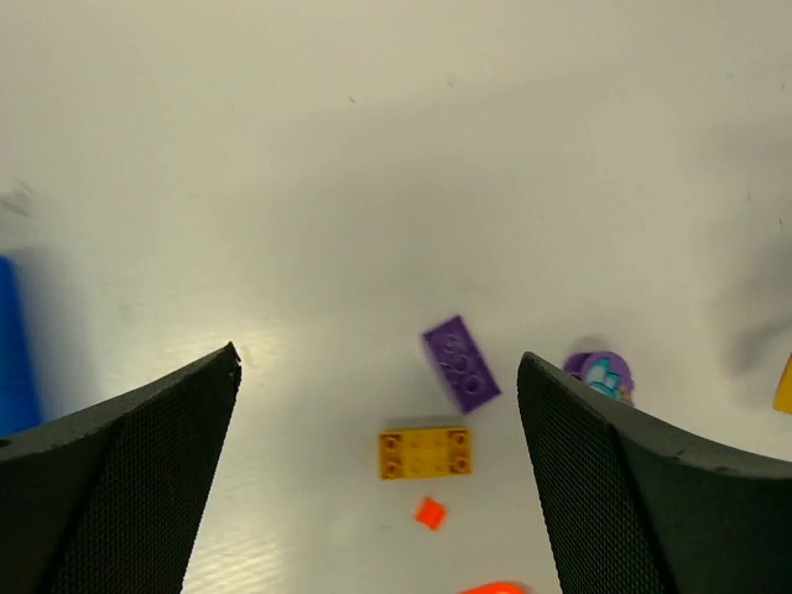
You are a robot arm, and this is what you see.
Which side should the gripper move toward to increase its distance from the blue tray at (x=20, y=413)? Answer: Right
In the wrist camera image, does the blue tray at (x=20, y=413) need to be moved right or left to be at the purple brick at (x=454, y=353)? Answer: Right
